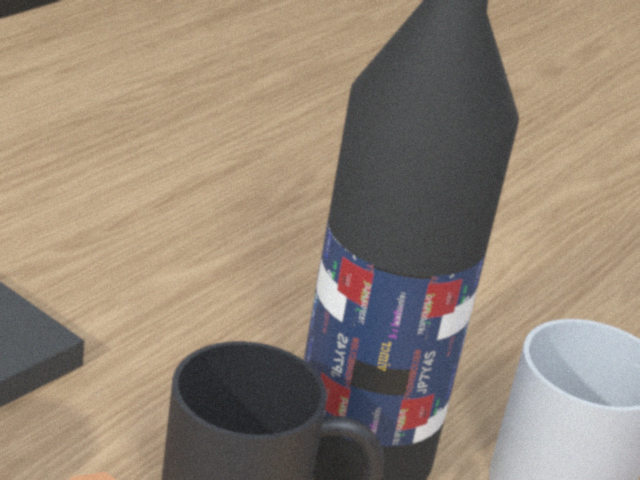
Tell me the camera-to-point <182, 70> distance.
1214 mm from the camera.
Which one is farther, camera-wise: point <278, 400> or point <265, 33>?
Point <265, 33>.
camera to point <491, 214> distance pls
It's roughly 684 mm from the lens.
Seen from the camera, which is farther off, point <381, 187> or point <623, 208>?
Point <623, 208> is the farther one.
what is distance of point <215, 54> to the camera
Maybe 1255 mm.
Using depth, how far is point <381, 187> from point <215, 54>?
628 mm or so.
